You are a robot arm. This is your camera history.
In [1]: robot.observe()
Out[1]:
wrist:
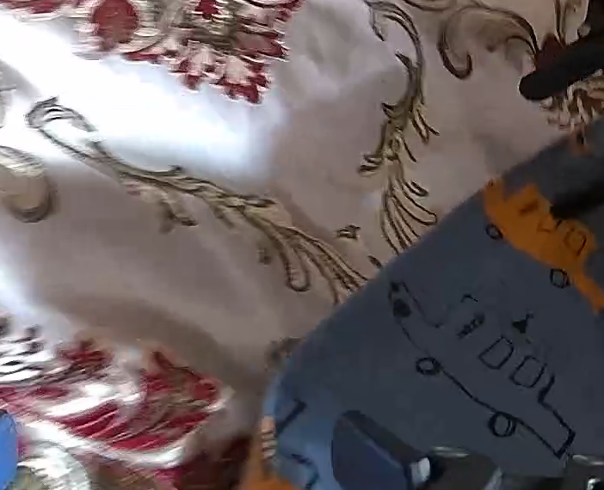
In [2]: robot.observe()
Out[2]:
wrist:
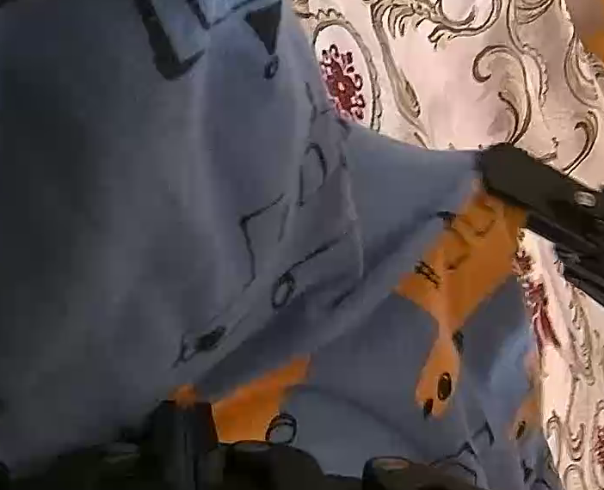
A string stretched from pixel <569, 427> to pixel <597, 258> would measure 24.1 cm.
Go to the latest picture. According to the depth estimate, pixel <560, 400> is 43.0 cm from the camera.
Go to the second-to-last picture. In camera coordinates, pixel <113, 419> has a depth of 17.6 cm.
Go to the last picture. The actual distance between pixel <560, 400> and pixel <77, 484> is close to 42.1 cm.
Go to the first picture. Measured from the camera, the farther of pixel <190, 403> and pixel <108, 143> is pixel <108, 143>.
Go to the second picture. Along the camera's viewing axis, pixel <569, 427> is 43.2 cm out.
